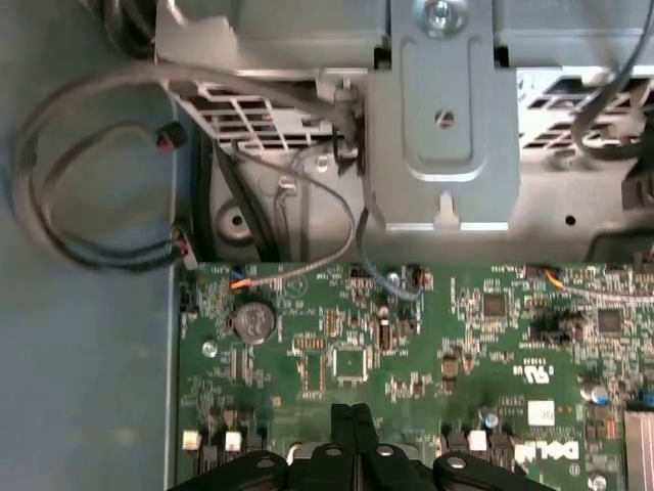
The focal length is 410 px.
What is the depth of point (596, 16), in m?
0.131
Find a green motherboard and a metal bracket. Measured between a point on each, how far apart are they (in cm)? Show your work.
Green motherboard: at (512, 368), depth ≈ 20.4 cm
Metal bracket: at (441, 112), depth ≈ 13.0 cm
Gap in the image plane ≈ 11.9 cm
Depth gap = 20.4 - 13.0 = 7.4 cm
Total distance = √(gap in the image plane² + depth gap²) = √(11.9² + 7.4²) = 14.0 cm
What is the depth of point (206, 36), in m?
0.136
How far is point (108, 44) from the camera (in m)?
0.151
